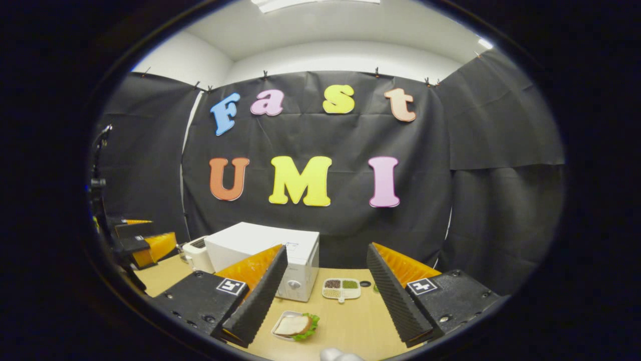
Operator: When you look at this photo, can you tell me which of the two, the point at (391, 290) or the point at (354, 294), is positioned farther away from the camera that took it?
Robot: the point at (354, 294)
Operator: How far does the camera sit from the point at (300, 198)?
Robot: 880 millimetres
Operator: Relative to the camera, is the point at (413, 161) nearer than the point at (312, 282)? Return a boolean.
Robot: false
Operator: Please compute the straight-line distance between the point at (413, 161) and the point at (415, 200).
Robot: 250 millimetres
Operator: Along the viewing direction, how far away is the point at (416, 143)?
Robot: 781 millimetres
Operator: How far does the point at (391, 290) sit from the point at (354, 294)?
Robot: 582 millimetres
